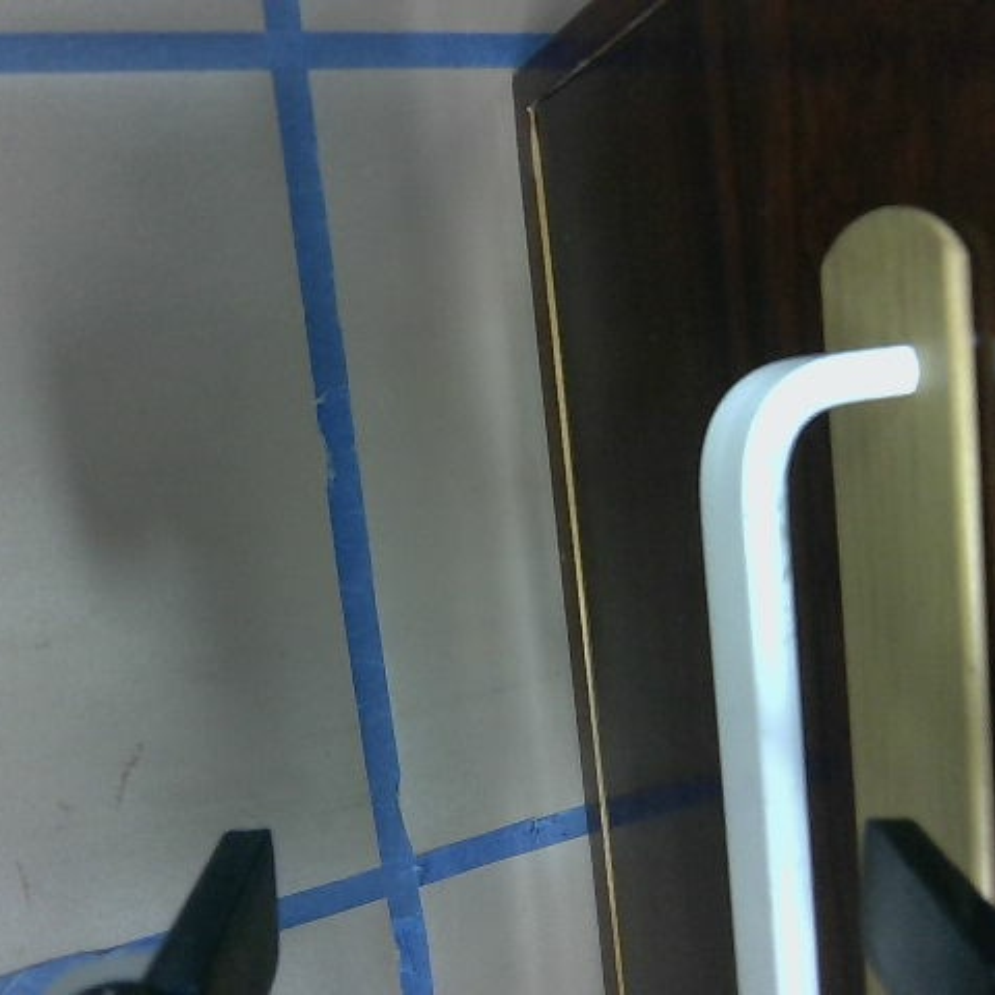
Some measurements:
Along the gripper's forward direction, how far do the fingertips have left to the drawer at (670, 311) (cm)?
The axial distance from the jaws to the drawer at (670, 311) is 6.7cm.
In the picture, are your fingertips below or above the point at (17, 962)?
In the picture, the fingertips are above the point at (17, 962).
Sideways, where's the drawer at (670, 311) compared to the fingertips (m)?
The sideways correction needed to align the end effector with the drawer at (670, 311) is 0.028m right.
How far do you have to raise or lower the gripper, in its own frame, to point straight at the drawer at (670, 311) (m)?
For the arm to point straight at the drawer at (670, 311), its up/down shift in the gripper's own frame is 0.093m up.
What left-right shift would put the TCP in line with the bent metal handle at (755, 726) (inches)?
The left/right displacement of the bent metal handle at (755, 726) relative to the tool tip is 1.1in right.
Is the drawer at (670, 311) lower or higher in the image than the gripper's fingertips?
The drawer at (670, 311) is higher in the image.
